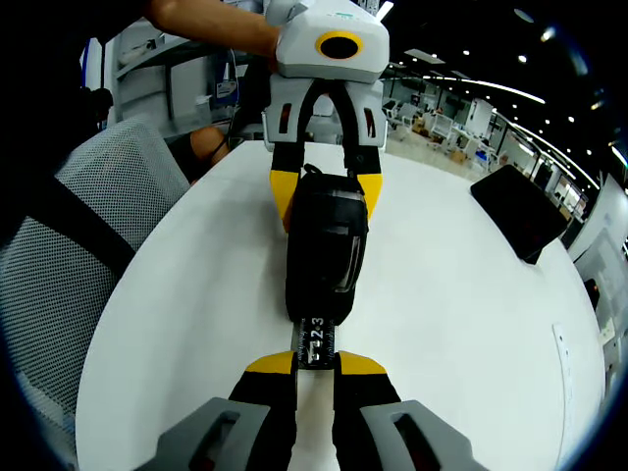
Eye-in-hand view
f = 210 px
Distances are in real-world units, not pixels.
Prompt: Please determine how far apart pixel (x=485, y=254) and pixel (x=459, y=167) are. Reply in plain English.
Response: The segment joining pixel (x=485, y=254) and pixel (x=459, y=167) has a length of 3.646 metres.

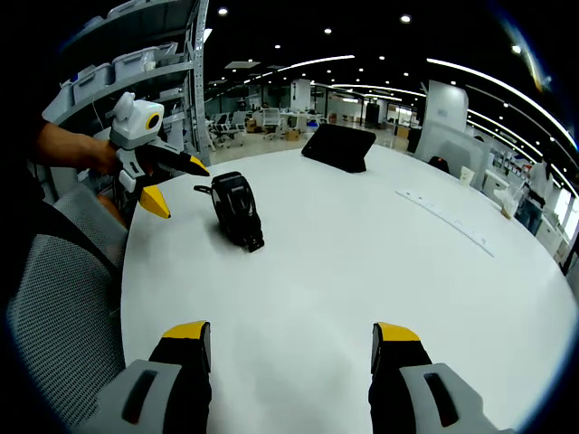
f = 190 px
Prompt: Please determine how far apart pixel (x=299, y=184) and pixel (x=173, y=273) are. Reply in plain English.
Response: The segment joining pixel (x=299, y=184) and pixel (x=173, y=273) has a length of 0.292 metres.

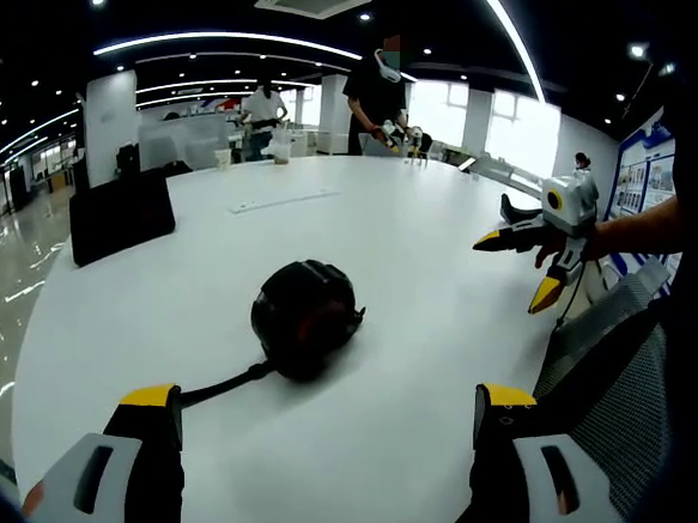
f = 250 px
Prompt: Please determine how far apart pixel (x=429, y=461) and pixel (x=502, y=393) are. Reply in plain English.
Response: The segment joining pixel (x=429, y=461) and pixel (x=502, y=393) has a length of 0.105 metres.

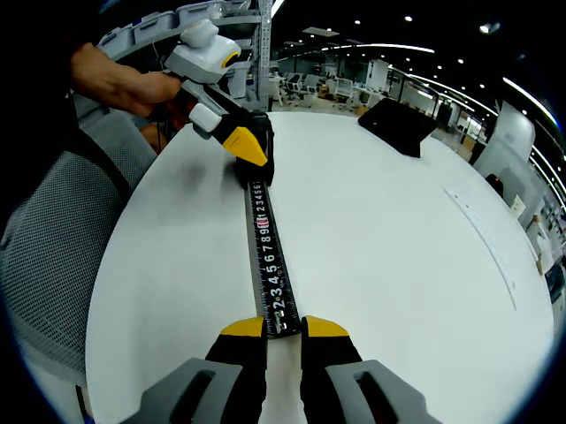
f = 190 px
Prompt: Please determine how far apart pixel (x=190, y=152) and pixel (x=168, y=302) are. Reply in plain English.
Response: The segment joining pixel (x=190, y=152) and pixel (x=168, y=302) has a length of 0.274 metres.

